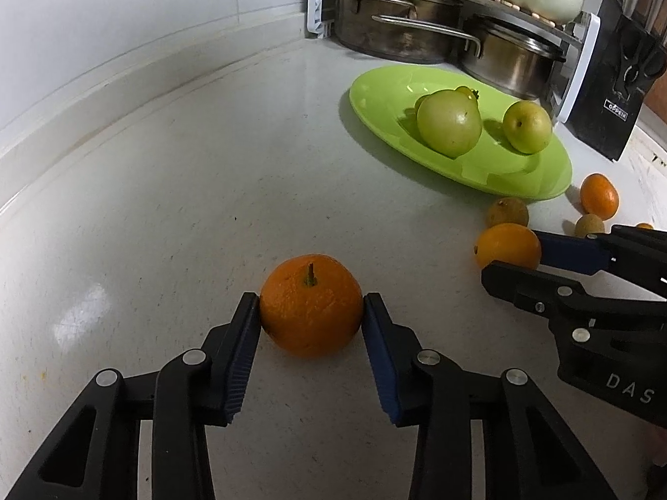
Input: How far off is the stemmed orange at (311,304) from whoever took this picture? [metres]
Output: Approx. 0.100 m
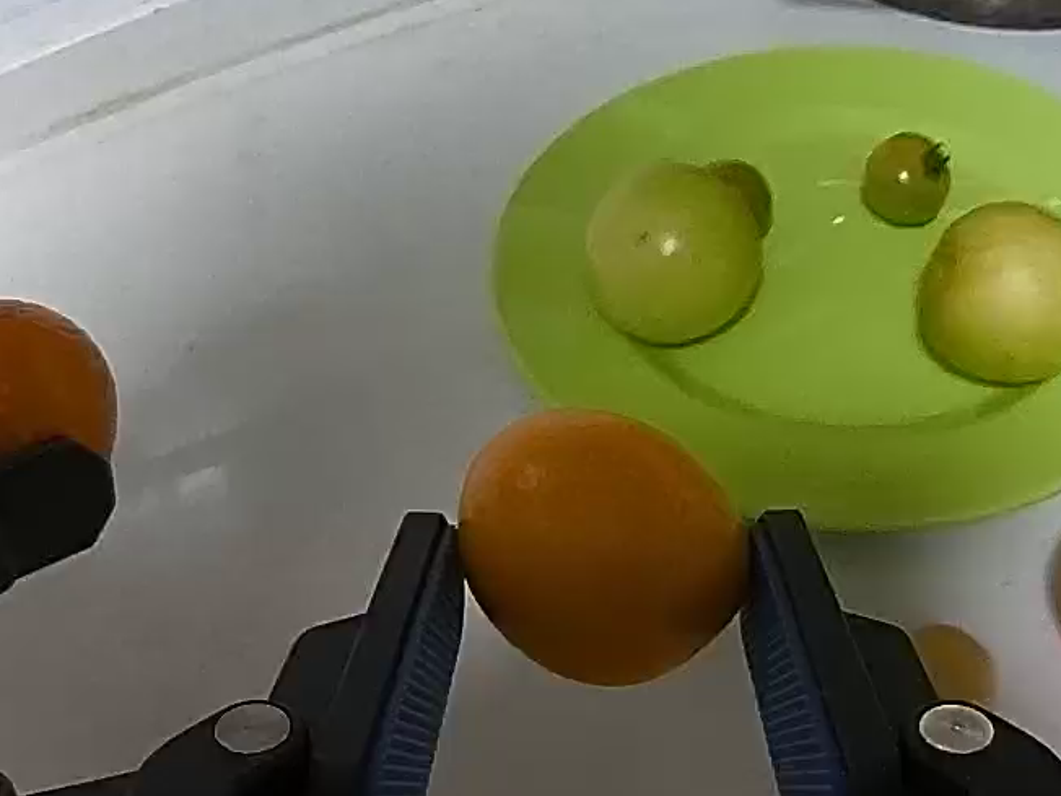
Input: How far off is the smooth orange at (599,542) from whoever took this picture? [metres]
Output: Approx. 0.108 m
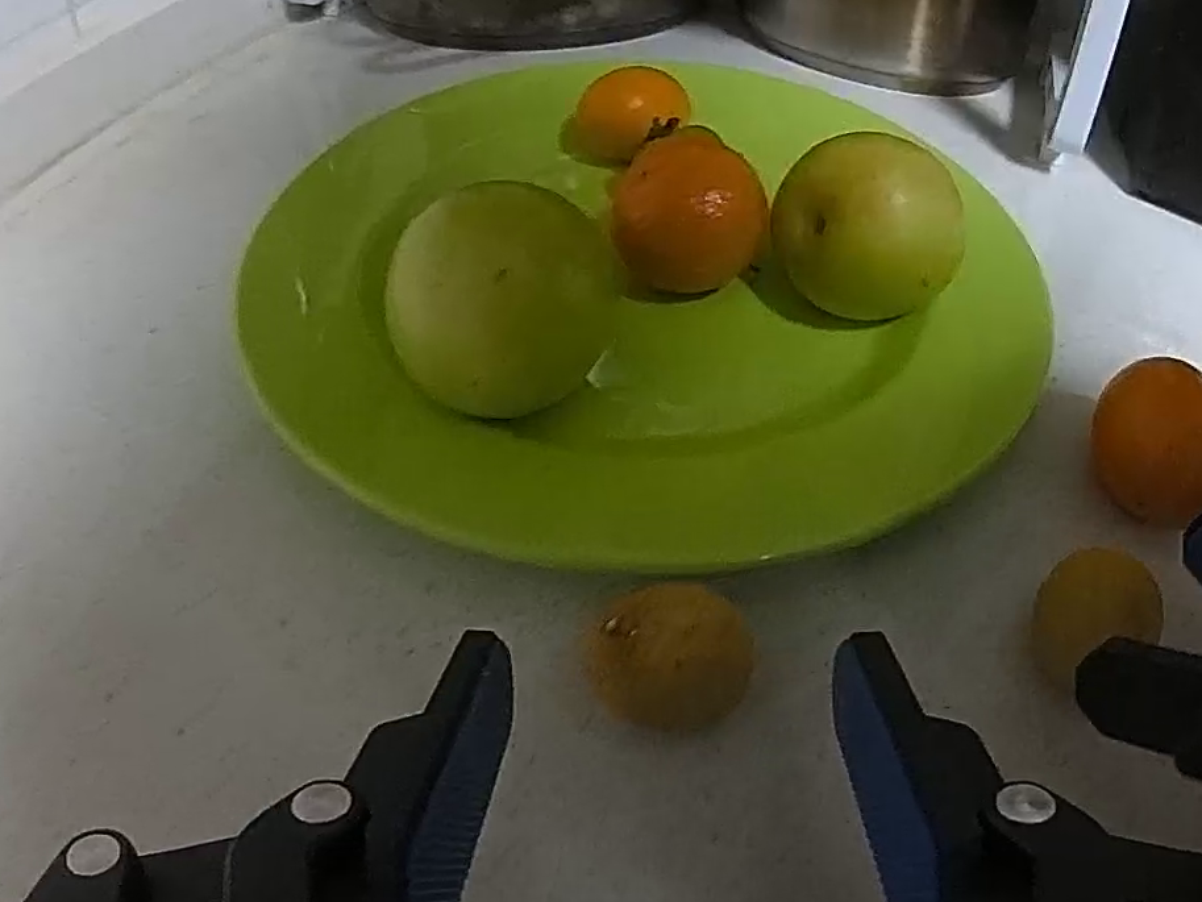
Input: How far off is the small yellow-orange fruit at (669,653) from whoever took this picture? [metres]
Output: Approx. 0.126 m
